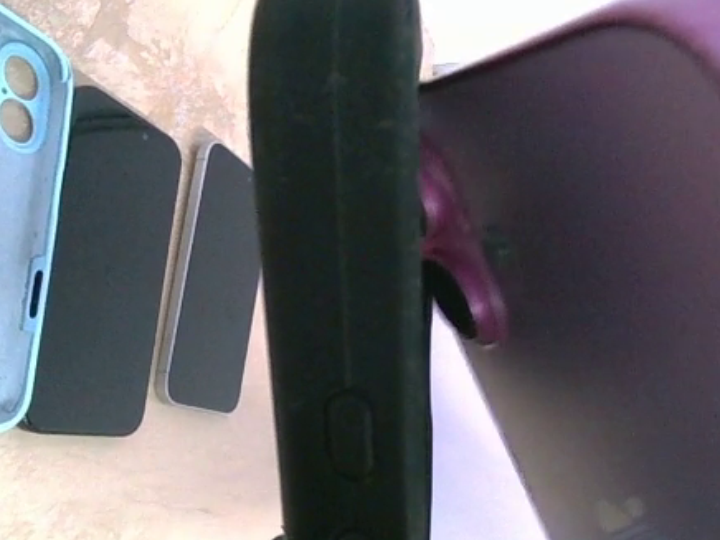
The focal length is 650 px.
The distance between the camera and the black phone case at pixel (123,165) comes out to 289 mm.
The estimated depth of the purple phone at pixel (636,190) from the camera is 56 mm.
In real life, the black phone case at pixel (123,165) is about 146 mm long.
